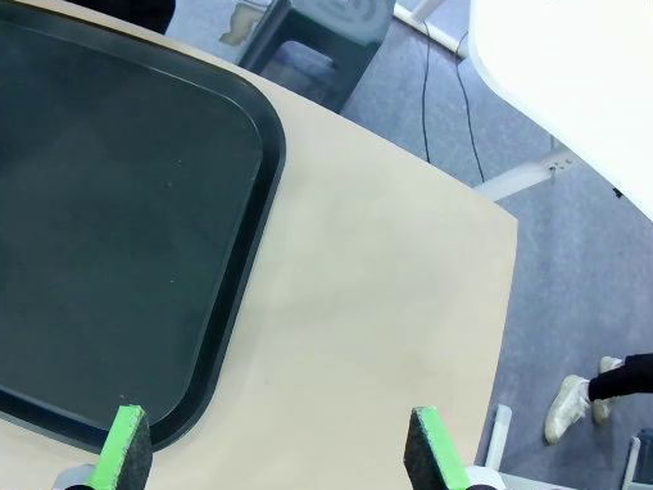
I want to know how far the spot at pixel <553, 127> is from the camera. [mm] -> That's 490 mm.
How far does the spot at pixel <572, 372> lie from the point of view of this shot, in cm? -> Maybe 153 cm.
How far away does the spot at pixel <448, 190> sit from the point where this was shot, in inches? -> I'd say 15 in.
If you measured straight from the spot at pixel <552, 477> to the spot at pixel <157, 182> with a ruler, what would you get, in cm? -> 170 cm
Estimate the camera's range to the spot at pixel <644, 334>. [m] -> It's roughly 1.80 m from the lens.
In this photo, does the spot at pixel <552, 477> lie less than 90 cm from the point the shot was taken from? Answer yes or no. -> No.
